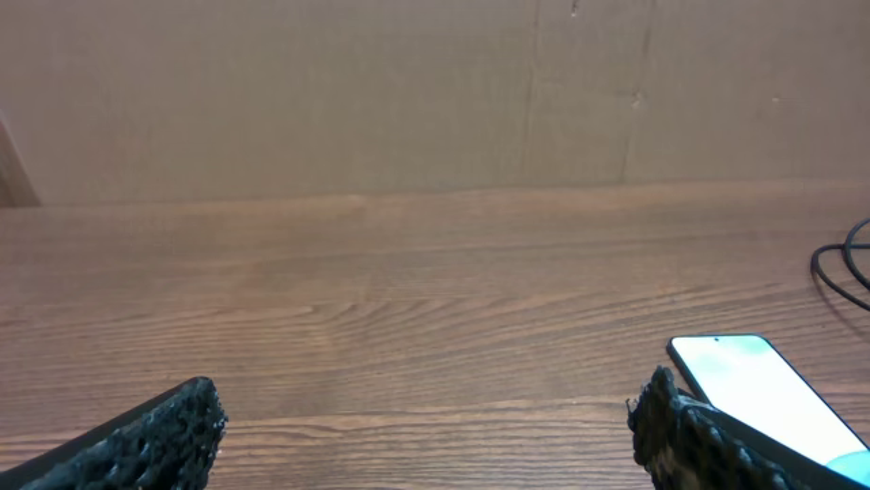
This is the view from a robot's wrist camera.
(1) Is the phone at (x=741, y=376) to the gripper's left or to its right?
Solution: Right
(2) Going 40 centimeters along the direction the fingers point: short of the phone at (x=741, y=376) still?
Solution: No
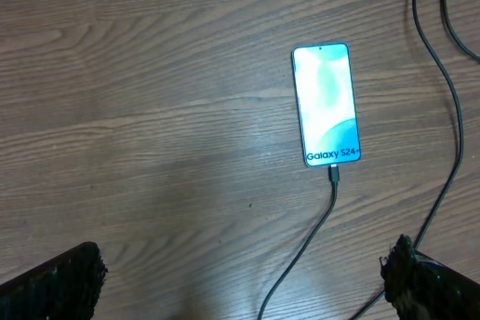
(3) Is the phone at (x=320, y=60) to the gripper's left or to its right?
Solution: Right
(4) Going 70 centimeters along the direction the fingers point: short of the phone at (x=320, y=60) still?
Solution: No
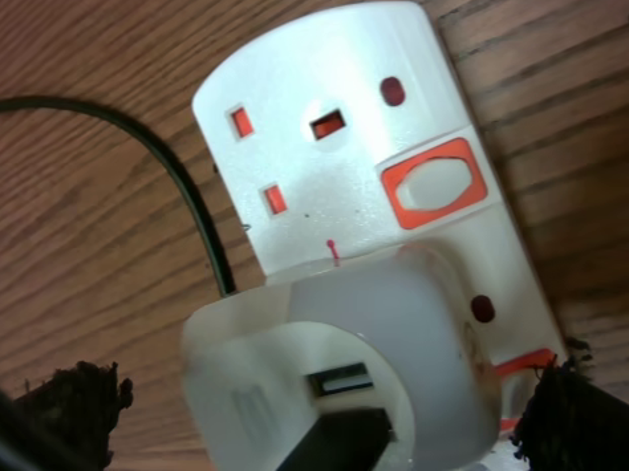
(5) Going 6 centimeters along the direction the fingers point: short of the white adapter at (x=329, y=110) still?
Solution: No
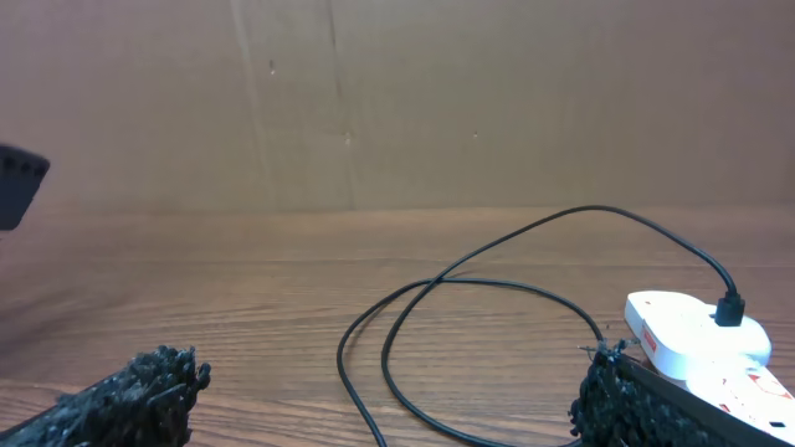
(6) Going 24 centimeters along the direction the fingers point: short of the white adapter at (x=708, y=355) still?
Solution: No
